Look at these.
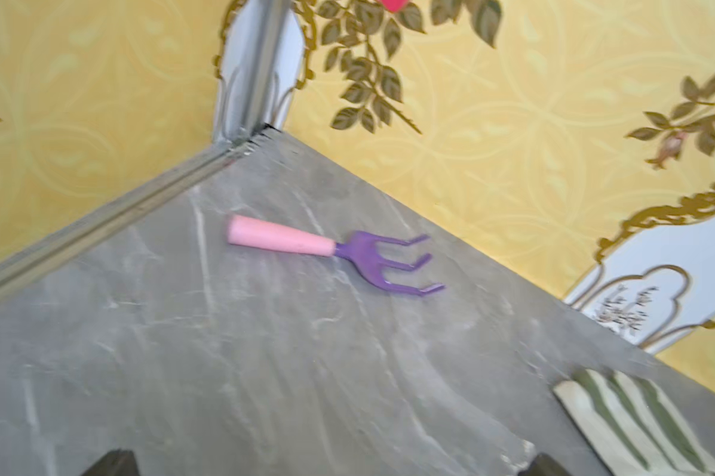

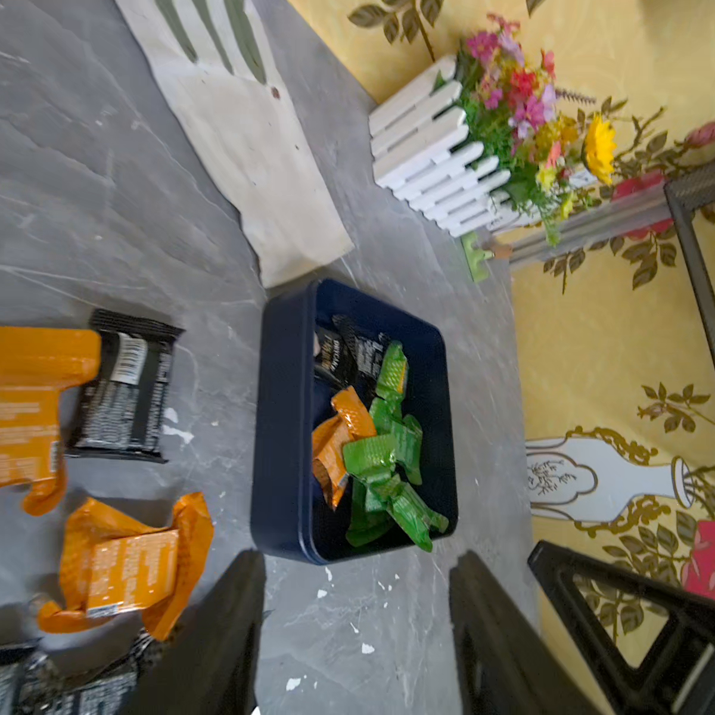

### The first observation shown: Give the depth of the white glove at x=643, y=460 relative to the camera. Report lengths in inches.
about 13.2 in

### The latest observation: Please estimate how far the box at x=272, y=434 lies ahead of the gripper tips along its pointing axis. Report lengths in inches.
about 6.2 in

